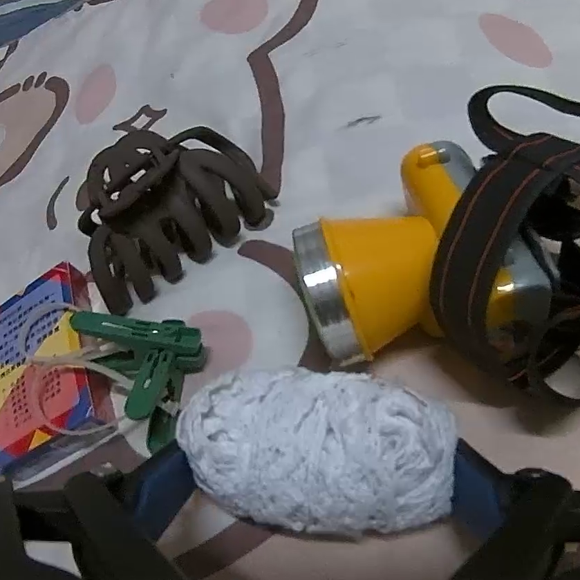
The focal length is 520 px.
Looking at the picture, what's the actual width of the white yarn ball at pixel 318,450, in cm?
3.9

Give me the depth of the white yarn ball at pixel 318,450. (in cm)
11.2

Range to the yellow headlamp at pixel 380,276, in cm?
14.9

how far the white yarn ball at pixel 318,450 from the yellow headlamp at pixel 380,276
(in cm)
5.8

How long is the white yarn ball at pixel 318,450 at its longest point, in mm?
67

